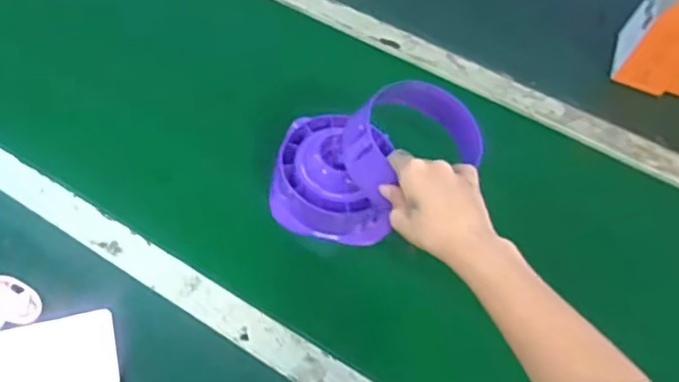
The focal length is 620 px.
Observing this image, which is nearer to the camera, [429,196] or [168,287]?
[429,196]

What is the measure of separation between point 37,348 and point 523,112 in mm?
632

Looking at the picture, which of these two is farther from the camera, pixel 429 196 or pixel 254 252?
pixel 254 252

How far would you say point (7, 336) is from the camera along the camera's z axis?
538 mm

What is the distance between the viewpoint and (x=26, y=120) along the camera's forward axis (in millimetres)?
786

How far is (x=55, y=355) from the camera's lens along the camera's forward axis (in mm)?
545

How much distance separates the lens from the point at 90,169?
82.5 centimetres

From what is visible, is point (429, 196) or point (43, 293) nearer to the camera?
point (429, 196)

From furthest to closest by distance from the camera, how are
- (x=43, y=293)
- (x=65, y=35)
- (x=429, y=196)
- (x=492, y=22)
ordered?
1. (x=492, y=22)
2. (x=65, y=35)
3. (x=43, y=293)
4. (x=429, y=196)

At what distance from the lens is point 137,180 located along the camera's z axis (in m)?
0.847

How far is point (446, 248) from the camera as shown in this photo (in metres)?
0.467

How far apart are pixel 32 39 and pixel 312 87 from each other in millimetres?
386

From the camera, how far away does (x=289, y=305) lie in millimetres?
851

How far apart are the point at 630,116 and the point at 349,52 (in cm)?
40.3

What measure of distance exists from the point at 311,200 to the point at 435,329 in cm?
25.8

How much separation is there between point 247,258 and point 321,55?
299 mm

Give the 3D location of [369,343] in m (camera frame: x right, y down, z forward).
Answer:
(0.035, 0.194, 0.824)

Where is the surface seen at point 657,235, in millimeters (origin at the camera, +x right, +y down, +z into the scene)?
(396, 53, 837)

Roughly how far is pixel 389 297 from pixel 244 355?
0.274 m

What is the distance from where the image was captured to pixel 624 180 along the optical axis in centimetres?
82.3

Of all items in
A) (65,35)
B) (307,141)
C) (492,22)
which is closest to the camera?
(307,141)

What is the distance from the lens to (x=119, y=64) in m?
0.830

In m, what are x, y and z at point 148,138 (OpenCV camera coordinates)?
(-0.273, -0.074, 0.850)
